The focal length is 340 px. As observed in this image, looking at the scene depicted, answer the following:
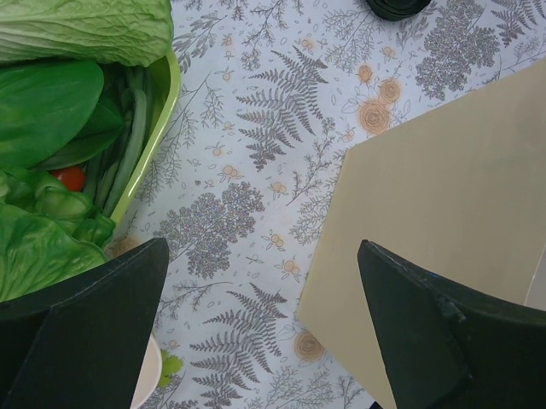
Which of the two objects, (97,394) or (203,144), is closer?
(97,394)

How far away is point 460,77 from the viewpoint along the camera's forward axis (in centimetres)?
44.4

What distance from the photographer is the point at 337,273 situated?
322 millimetres

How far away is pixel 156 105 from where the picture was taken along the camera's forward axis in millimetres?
303

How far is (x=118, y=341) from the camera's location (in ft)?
0.33

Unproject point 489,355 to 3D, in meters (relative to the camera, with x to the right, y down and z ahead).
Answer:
(0.043, 0.028, 0.063)

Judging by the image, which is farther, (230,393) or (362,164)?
(230,393)

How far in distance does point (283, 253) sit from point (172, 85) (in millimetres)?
216

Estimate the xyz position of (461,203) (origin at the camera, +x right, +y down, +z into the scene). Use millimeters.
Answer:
(112, -3, 191)

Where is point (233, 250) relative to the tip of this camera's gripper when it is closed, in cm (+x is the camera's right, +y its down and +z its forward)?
(-3.6, 3.2, 23.4)

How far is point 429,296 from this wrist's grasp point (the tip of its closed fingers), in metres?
0.08

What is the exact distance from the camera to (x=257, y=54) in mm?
392

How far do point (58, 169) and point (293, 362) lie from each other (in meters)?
0.32

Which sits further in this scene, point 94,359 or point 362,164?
point 362,164

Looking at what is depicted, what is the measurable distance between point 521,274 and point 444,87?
0.37 metres

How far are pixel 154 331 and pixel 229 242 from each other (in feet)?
0.42

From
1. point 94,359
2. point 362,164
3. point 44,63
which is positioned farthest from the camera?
point 362,164

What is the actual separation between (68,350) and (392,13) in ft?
1.56

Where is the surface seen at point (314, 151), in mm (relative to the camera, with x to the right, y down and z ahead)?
(58, -68, 403)

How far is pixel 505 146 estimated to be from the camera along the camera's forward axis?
17.4cm

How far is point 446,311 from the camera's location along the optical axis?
0.256 feet

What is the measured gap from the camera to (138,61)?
10.89 inches

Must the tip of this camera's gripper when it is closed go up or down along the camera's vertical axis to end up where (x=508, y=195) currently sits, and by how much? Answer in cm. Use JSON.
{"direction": "up", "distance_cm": 2.4}

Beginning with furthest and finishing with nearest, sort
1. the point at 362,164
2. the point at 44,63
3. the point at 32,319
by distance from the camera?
the point at 362,164 → the point at 44,63 → the point at 32,319

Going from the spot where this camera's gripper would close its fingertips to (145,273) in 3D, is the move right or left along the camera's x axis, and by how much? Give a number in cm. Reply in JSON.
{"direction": "left", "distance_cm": 4.3}

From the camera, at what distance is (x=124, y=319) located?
0.345 ft

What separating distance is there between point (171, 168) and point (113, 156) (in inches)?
2.54
